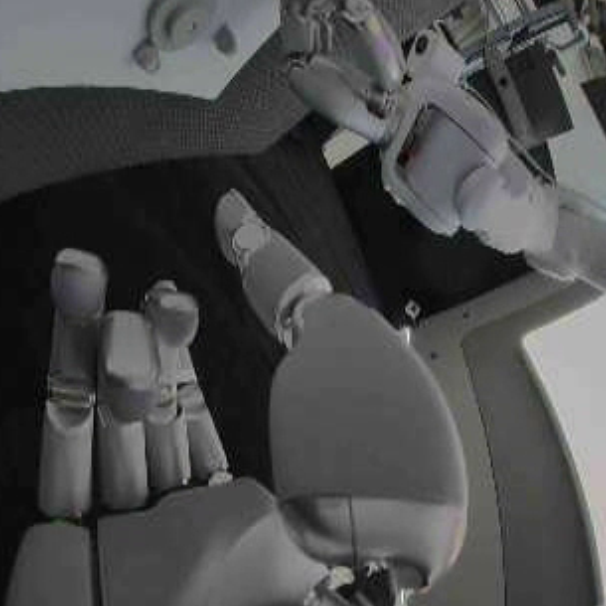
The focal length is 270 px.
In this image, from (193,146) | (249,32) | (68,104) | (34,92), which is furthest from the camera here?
(193,146)

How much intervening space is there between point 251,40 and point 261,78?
0.109m

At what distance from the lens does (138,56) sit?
158 millimetres

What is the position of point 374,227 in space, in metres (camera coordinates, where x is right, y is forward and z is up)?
(0.798, 2.914, 0.658)

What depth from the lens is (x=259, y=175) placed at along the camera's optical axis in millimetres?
1787

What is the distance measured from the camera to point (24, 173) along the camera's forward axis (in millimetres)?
152

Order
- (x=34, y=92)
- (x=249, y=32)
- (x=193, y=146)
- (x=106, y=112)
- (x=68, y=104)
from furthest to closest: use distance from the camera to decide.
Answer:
(x=193, y=146) → (x=249, y=32) → (x=106, y=112) → (x=68, y=104) → (x=34, y=92)

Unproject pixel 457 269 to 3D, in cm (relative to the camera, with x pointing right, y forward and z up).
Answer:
(172.9, 278.7, 31.1)

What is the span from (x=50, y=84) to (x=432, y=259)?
3177 millimetres

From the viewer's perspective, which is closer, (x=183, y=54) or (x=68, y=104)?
(x=68, y=104)

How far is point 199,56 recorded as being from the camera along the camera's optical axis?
0.227m

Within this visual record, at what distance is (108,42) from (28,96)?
70mm

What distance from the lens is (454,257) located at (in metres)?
2.760

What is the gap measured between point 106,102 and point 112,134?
5.3 cm

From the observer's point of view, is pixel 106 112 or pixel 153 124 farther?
pixel 153 124

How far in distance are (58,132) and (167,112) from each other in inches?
5.76

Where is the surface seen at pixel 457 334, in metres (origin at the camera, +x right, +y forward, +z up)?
(1.607, 2.577, -0.230)

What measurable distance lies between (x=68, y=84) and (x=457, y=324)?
124.05 inches

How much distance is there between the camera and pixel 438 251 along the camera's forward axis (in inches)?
110.13

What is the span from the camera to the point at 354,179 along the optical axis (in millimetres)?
2793

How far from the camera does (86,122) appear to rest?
181mm

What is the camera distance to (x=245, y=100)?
15.61 inches
